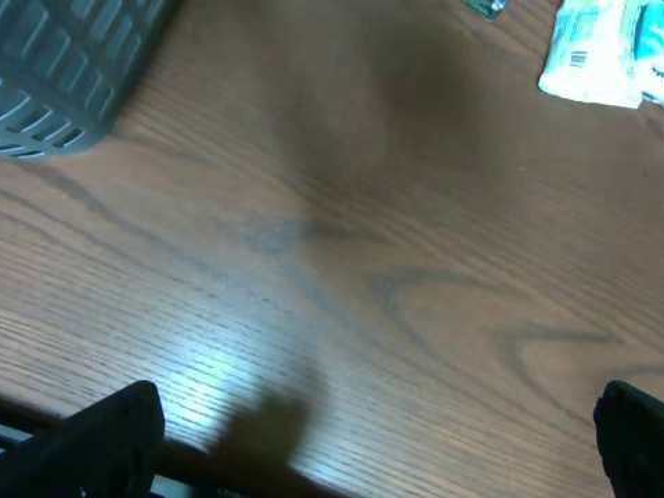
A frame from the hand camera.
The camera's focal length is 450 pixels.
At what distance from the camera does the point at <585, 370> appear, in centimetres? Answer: around 35.0 centimetres
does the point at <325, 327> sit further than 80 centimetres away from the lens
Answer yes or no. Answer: no
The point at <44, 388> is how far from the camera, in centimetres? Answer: around 32.1 centimetres
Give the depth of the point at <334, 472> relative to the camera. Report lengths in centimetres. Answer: around 33.1 centimetres
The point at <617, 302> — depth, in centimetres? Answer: around 35.5 centimetres
